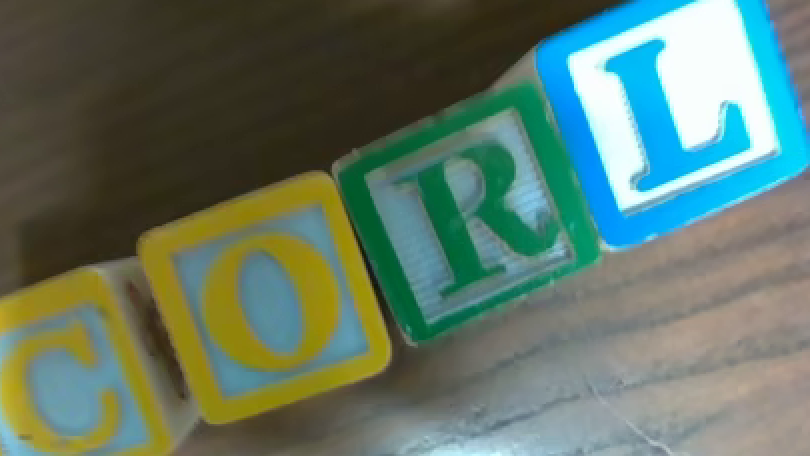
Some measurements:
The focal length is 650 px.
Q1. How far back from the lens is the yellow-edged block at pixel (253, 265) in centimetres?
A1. 9.1

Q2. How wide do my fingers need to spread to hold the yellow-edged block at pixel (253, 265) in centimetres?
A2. 2.9

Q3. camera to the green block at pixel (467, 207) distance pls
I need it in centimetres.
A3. 8.9

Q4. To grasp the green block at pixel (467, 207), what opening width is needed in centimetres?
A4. 3.0

